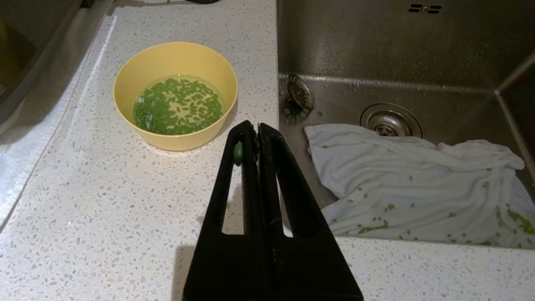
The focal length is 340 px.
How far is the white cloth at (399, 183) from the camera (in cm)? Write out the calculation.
True span ≈ 27.4 cm
Edges: (319, 177), (528, 194)
Span in pixels = √((528 − 319)² + (194 − 177)²) = 210 px
Distance = focal length × true span / span in pixels = 340 × 27.4 / 210 = 44.4 cm
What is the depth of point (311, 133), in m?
0.493
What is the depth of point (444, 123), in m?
0.521
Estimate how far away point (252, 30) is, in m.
0.399
